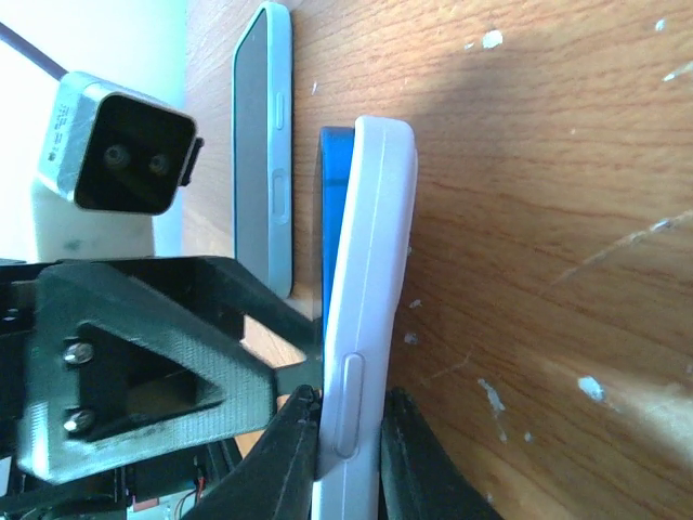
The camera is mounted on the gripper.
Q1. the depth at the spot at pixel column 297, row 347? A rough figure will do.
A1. About 0.16 metres.

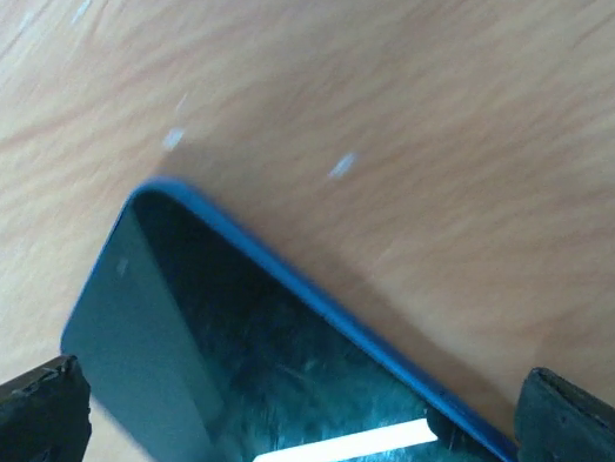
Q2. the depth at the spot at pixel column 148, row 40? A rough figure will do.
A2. About 0.12 metres.

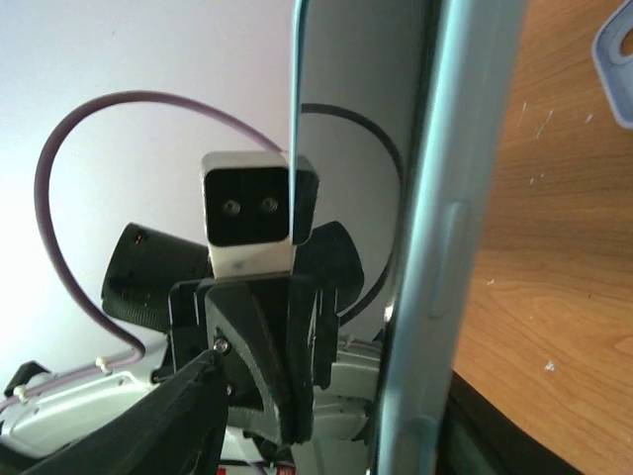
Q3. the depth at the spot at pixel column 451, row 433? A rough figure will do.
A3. About 0.07 metres.

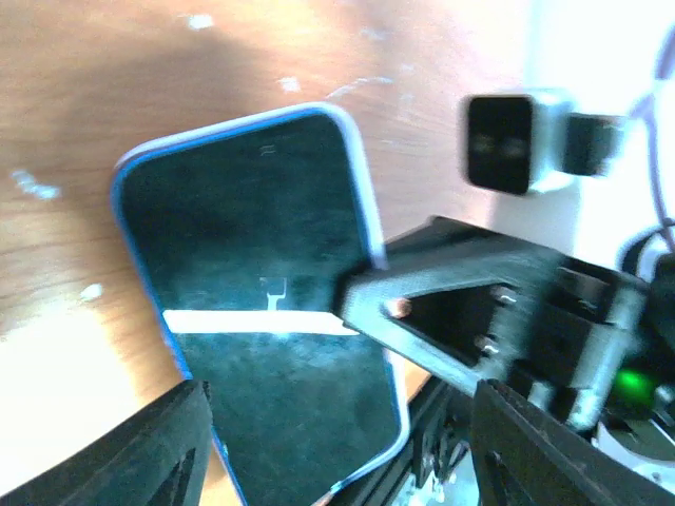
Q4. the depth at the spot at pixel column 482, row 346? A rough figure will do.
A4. About 0.16 metres.

